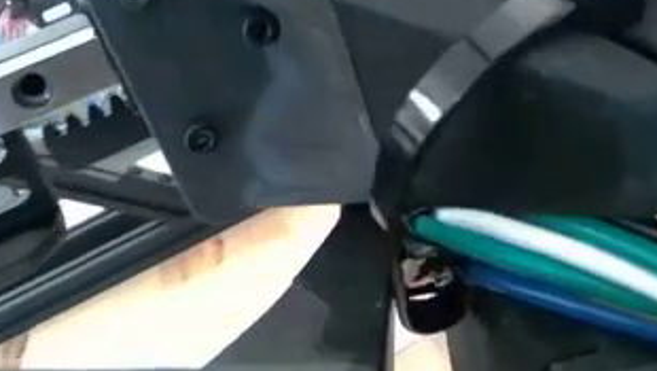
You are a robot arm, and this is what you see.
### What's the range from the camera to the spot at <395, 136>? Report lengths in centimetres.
8.2

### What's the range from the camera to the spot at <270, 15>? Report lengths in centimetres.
9.5

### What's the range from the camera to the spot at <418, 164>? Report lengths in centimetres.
8.0

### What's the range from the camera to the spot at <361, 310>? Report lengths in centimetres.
6.9

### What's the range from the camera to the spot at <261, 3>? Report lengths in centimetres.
8.7

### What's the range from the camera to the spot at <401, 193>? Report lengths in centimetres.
8.3

